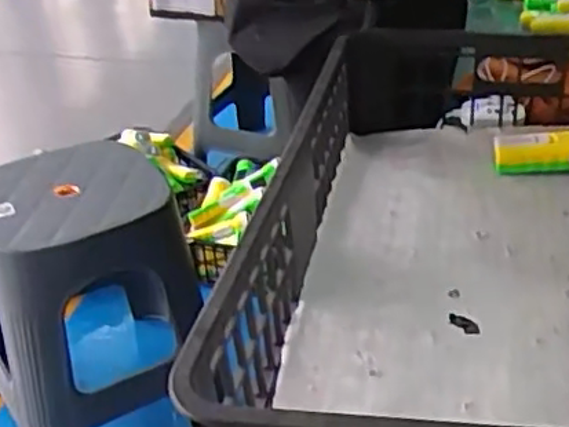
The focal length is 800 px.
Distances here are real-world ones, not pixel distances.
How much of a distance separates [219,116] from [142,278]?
1194 millimetres

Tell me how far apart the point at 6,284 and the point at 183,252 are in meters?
0.297

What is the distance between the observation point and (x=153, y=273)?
1353 mm

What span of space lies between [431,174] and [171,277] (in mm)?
596

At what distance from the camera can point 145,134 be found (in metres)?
2.314

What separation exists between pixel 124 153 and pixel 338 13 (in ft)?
2.410

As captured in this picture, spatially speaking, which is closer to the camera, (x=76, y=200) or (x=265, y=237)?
(x=265, y=237)

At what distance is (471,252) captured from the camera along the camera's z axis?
2.480ft

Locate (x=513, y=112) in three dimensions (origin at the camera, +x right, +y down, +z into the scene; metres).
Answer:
(0.273, -0.121, 0.942)

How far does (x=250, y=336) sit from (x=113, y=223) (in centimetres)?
83.2

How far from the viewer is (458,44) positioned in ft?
2.965

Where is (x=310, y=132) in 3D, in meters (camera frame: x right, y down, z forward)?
(0.024, -0.074, 0.728)

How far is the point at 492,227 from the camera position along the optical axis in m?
0.783

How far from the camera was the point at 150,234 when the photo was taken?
1.346 meters

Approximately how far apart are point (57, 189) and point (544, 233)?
0.920m

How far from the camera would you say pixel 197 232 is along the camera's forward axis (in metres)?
1.959

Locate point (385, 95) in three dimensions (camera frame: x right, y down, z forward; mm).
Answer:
(117, -137, 926)

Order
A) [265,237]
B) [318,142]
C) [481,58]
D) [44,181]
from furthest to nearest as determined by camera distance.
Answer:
[44,181] → [481,58] → [318,142] → [265,237]

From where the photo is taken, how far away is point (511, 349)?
2.076ft

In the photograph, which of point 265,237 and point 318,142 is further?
point 318,142

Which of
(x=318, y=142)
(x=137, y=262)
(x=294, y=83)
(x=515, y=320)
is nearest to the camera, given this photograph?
(x=515, y=320)

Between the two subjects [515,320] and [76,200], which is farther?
[76,200]

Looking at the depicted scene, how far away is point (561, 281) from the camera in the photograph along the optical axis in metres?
0.709
